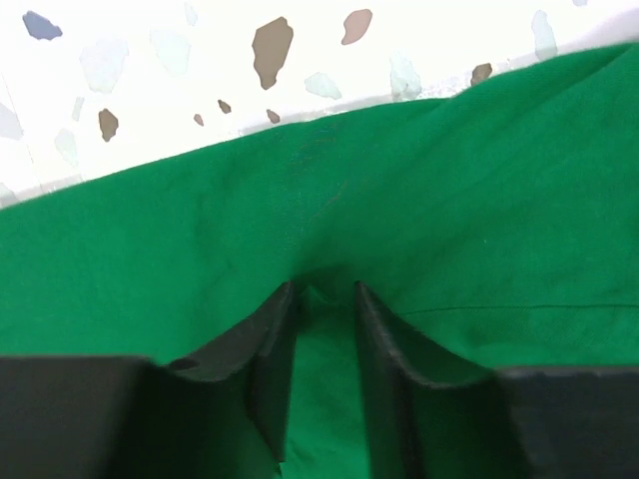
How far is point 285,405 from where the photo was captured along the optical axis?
0.361 feet

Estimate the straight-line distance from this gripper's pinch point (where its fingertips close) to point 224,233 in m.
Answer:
0.046

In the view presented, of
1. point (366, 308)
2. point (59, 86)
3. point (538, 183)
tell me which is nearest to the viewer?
point (366, 308)

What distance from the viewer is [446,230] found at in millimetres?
144

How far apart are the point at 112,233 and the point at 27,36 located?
83 mm

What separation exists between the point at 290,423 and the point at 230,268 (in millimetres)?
74

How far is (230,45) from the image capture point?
14.6 centimetres

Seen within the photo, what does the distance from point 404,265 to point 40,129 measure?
160 millimetres

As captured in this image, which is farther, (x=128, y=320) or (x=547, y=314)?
(x=128, y=320)

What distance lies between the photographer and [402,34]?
14.0cm

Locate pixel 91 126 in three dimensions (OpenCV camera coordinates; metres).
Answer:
(-0.097, -0.049, 0.159)

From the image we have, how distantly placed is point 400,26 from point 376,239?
0.253 feet

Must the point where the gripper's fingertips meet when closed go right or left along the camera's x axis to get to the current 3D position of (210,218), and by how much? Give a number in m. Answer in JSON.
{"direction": "left", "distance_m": 0.045}

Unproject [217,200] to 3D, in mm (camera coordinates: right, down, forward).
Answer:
(-43, -18, 154)

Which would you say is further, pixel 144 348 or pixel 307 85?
pixel 144 348

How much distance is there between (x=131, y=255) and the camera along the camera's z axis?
16.2 centimetres

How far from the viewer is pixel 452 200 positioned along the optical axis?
14.1cm

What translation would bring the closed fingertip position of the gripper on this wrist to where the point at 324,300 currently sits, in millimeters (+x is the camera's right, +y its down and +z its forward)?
(0, 4, 6)

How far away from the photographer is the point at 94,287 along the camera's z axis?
6.56 inches

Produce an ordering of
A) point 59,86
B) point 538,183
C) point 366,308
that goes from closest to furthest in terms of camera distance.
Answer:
point 366,308, point 538,183, point 59,86

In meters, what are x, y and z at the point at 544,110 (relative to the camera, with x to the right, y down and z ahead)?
(0.073, -0.046, 0.131)

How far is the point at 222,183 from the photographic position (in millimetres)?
153

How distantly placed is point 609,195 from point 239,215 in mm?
134

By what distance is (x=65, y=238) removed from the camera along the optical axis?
163 mm

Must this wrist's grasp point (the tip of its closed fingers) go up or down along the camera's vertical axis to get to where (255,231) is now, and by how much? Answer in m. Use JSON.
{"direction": "up", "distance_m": 0.024}

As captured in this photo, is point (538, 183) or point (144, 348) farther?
point (144, 348)

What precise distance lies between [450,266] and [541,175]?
0.045m
